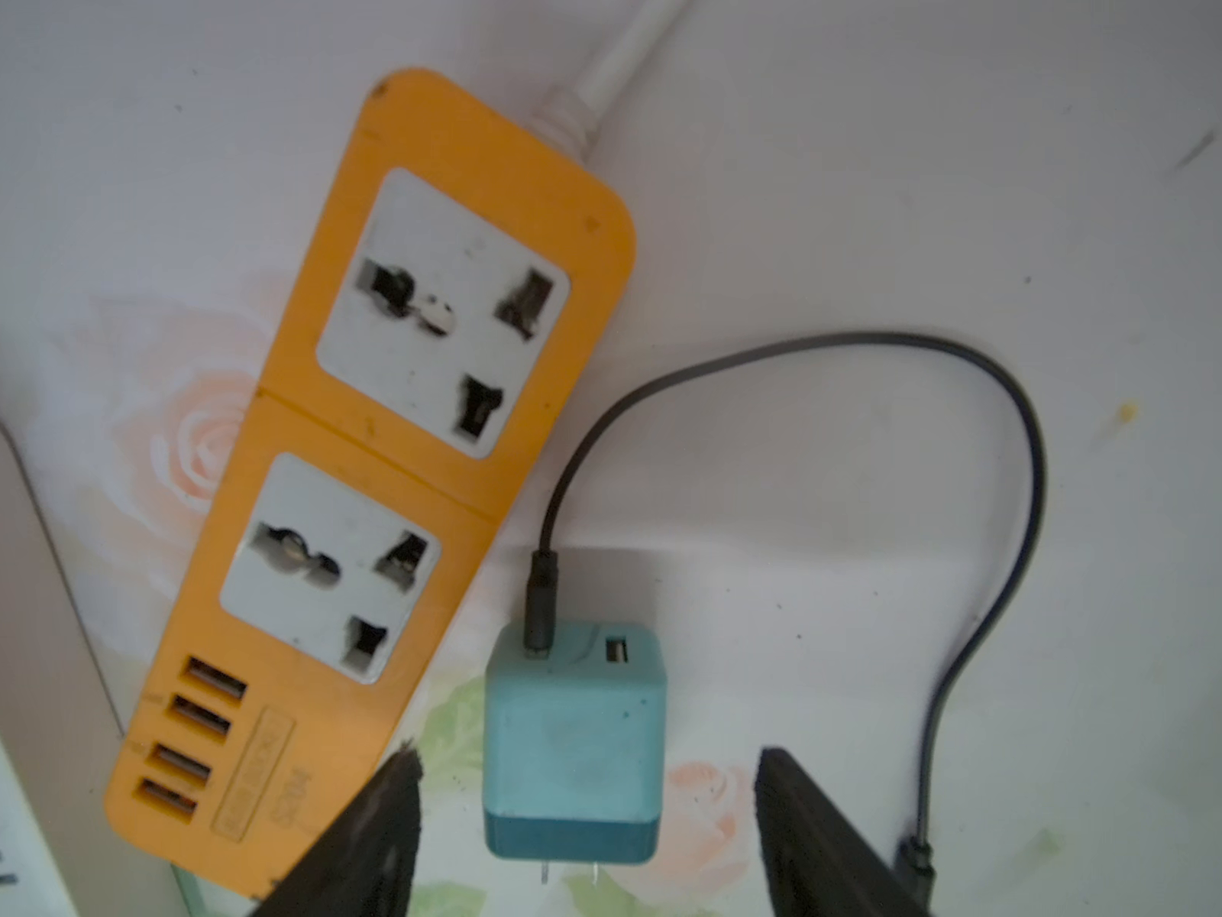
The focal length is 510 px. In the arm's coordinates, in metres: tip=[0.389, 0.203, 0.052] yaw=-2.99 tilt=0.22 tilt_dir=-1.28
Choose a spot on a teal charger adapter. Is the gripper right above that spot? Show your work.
Teal charger adapter: at (574, 746)
Spot straight below the gripper: (594, 718)
Offset right in the picture ≈ -0.004 m
Offset up in the picture ≈ -0.005 m
Picture right, in the arm's axes = (cos(yaw), sin(yaw)) = (cos(-2.99), sin(-2.99)) = (-0.989, -0.151)
Picture up, in the arm's axes = (-sin(yaw), cos(yaw)) = (0.151, -0.989)
Move = offset right × picture right + offset up × picture up = -0.004 × (-0.989, -0.151) + (-0.005) × (0.151, -0.989) = (0.003, 0.006) m
Target = tip + move = (0.389, 0.203) + (0.003, 0.006) = (0.392, 0.209) m
Length of the move = √(0.003² + 0.006²) = 0.007 m
Lined up (within 0.02 m)? 0.007 < 0.02, so yes
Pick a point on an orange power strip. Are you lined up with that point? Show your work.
Orange power strip: at (376, 444)
Spot straight below the gripper: (594, 718)
Offset right in the picture ≈ -0.040 m
Offset up in the picture ≈ 0.055 m
Picture right, in the arm's axes = (cos(yaw), sin(yaw)) = (cos(-2.99), sin(-2.99)) = (-0.989, -0.151)
Picture up, in the arm's axes = (-sin(yaw), cos(yaw)) = (0.151, -0.989)
Move = offset right × picture right + offset up × picture up = -0.040 × (-0.989, -0.151) + 0.055 × (0.151, -0.989) = (0.048, -0.048) m
Target = tip + move = (0.389, 0.203) + (0.048, -0.048) = (0.437, 0.155) m
Length of the move = √(0.048² + (-0.048)²) = 0.068 m
Lined up (within 0.02 m)? 0.068 ≥ 0.02, so no
